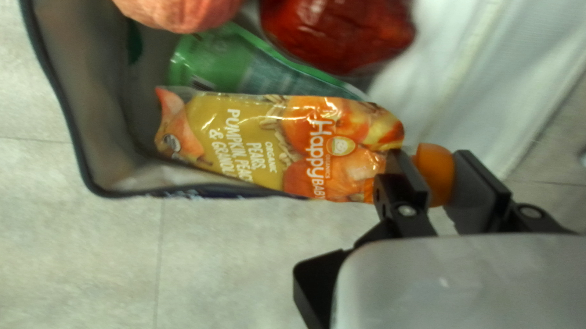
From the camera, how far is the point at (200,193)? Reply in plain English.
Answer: The camera sees the point at (200,193) at a depth of 192 millimeters.
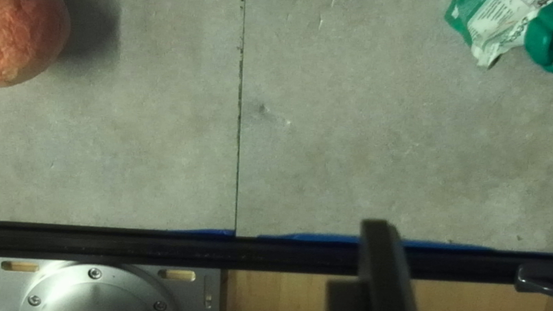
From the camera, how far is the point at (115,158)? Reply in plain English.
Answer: The camera sees the point at (115,158) at a depth of 525 millimeters.
